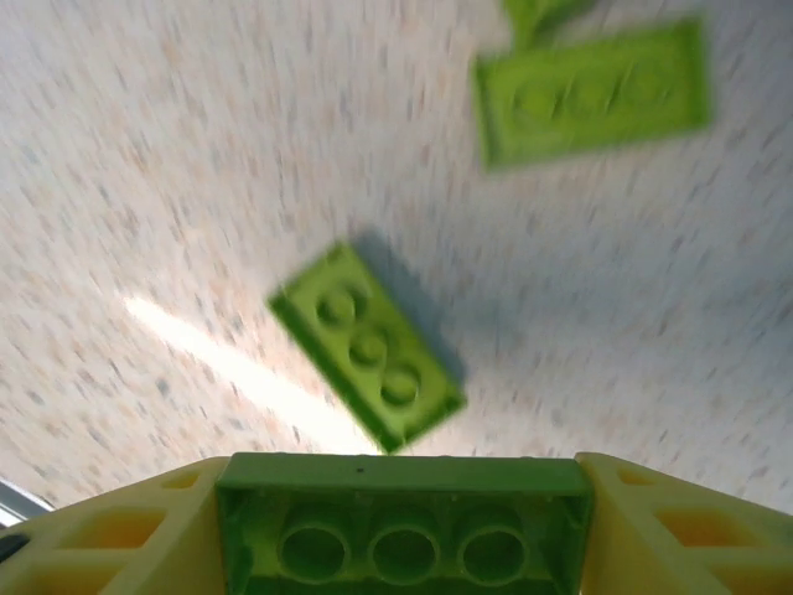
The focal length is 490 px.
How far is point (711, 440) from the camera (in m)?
0.158
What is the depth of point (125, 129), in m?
0.157
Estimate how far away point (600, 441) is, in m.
0.161
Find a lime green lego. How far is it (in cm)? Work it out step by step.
Location: (626, 87)
Opposite edges: (479, 115), (704, 71)
Apparent size = √((704 - 479)² + (115 - 71)²) = 229 px
True size ≈ 6.2 cm
Distance from the camera = focal length × true size / apparent size = 490 × 6.2 / 229 = 13.3 cm
